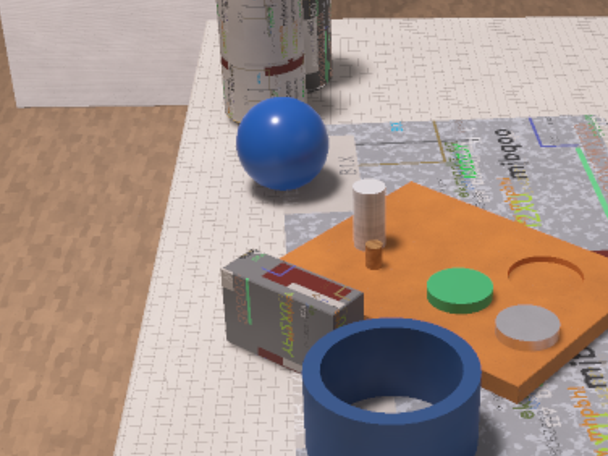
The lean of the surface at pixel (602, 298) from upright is 90°.
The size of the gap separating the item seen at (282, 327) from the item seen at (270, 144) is 0.14 m.
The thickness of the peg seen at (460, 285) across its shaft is 0.04 m.
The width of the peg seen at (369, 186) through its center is 0.02 m.
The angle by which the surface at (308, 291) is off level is 0°.
